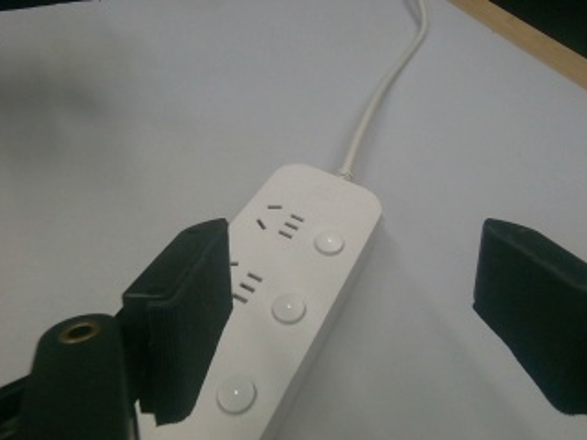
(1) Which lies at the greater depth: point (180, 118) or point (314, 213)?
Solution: point (180, 118)
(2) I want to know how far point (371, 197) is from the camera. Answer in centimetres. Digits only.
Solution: 22.6
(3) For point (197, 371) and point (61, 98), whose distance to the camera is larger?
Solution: point (61, 98)
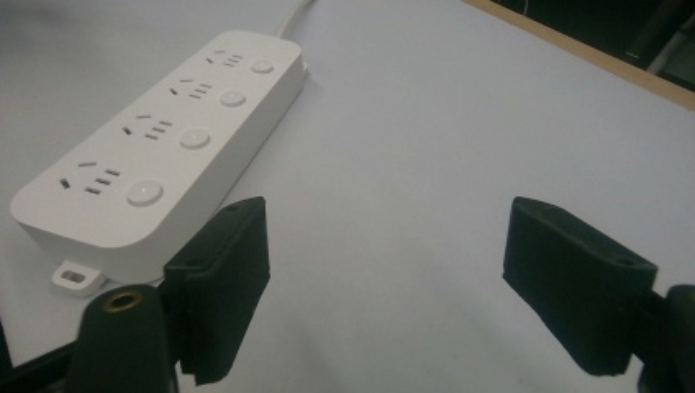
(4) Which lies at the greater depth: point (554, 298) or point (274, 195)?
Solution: point (274, 195)
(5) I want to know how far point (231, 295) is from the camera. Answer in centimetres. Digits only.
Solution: 7.4
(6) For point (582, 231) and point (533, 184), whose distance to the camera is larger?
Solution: point (533, 184)
